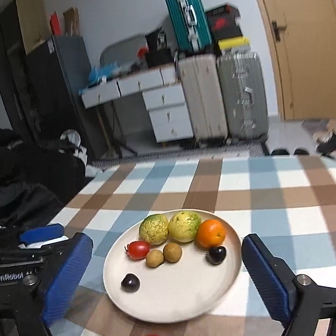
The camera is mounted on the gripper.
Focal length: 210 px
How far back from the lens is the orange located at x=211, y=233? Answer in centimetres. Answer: 27 centimetres
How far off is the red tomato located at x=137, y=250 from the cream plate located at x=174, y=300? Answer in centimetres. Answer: 10 centimetres
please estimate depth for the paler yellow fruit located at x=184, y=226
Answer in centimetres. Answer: 29 centimetres
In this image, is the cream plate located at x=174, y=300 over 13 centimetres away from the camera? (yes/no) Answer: Yes
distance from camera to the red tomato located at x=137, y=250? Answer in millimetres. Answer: 287 millimetres
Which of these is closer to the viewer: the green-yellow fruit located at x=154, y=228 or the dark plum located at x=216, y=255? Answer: The dark plum
